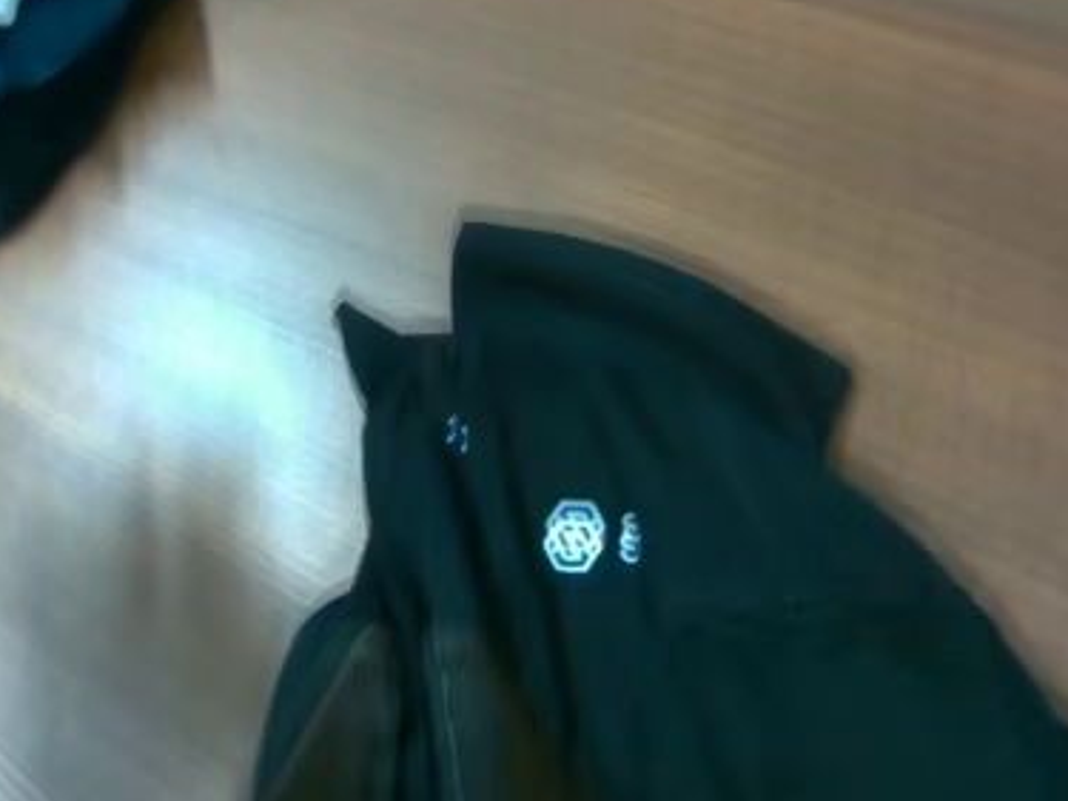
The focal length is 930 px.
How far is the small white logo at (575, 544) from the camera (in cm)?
38.0
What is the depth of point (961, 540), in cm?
35.6
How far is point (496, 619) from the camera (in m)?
0.371
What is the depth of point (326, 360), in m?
0.449
